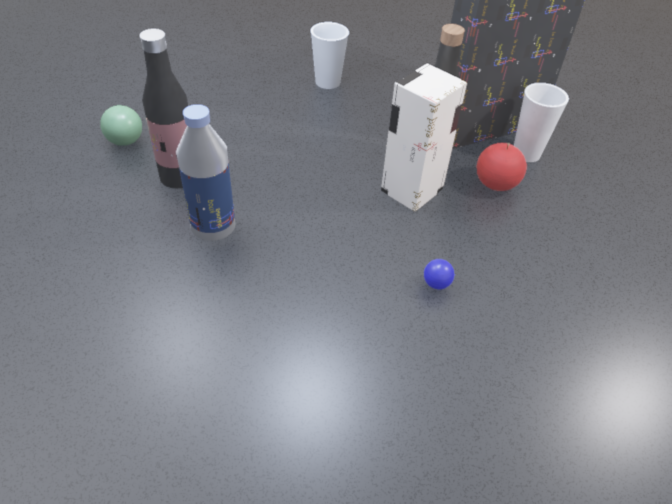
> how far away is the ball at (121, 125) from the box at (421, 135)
~0.467 m
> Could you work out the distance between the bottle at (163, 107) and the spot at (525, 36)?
~0.544 m
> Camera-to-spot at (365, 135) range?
~1.022 m
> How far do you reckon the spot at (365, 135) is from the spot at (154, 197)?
~0.366 m
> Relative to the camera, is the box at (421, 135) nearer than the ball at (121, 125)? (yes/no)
yes
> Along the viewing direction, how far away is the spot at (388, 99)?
~1.102 m
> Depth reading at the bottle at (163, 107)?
~0.806 m
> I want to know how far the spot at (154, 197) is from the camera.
~0.893 m
